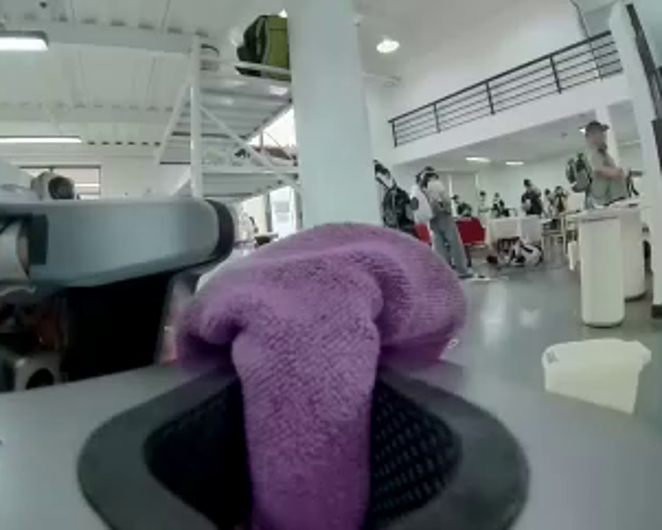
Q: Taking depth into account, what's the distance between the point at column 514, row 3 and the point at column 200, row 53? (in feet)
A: About 24.9 feet.
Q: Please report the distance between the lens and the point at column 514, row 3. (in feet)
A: The depth is 16.9 feet.
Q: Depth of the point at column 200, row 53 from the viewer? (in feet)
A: Depth: 3.7 feet.
